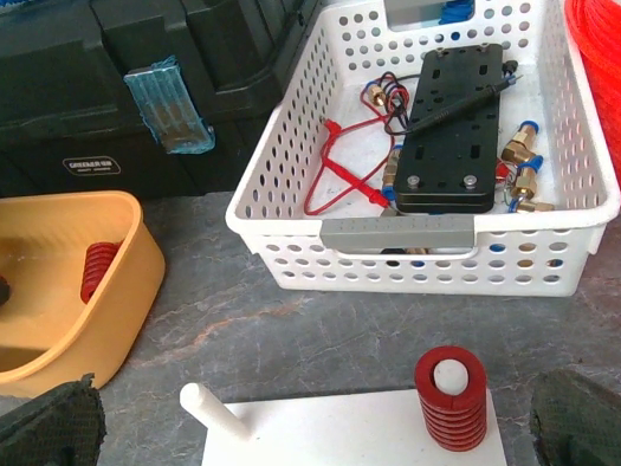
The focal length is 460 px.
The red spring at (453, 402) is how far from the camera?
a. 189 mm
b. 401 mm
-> a. 189 mm
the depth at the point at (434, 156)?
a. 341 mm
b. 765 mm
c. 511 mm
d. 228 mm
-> a. 341 mm
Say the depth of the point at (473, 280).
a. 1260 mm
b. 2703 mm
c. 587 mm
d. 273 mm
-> d. 273 mm
